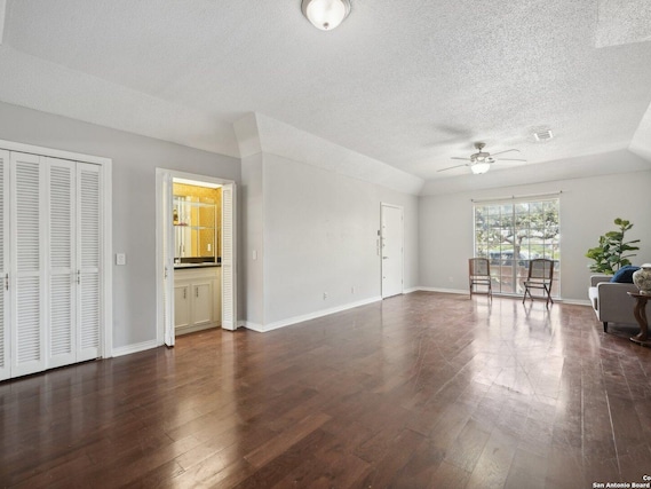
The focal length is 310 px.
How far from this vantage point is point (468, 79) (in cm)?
296

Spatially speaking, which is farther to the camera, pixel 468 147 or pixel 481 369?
pixel 468 147

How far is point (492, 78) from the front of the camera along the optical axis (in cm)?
293

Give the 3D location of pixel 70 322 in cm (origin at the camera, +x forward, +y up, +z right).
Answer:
(320, -81, -264)

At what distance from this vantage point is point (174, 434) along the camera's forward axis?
2006mm

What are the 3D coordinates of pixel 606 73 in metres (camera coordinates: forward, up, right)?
(2.85, 1.56, 2.58)

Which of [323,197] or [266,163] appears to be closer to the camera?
[266,163]

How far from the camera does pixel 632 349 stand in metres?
3.51

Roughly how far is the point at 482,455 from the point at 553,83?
3.30 meters

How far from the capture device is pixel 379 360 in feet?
10.8

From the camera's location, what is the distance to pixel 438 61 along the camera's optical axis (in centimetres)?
266

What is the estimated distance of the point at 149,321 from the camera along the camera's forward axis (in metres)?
3.75

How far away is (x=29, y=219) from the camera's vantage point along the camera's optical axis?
9.72 ft

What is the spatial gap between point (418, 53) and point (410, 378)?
110 inches

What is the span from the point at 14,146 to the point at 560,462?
4.83 metres

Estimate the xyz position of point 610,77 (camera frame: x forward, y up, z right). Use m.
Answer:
(2.91, 1.56, 2.66)

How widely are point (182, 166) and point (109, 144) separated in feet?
2.68

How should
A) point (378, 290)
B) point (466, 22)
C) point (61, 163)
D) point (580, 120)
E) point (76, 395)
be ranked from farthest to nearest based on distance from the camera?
point (378, 290) → point (580, 120) → point (61, 163) → point (76, 395) → point (466, 22)

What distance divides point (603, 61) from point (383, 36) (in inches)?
77.0

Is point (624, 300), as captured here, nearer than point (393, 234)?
Yes

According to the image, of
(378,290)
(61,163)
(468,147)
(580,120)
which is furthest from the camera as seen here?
(378,290)

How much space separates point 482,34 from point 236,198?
3.47 m

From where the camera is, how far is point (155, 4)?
2.03 m
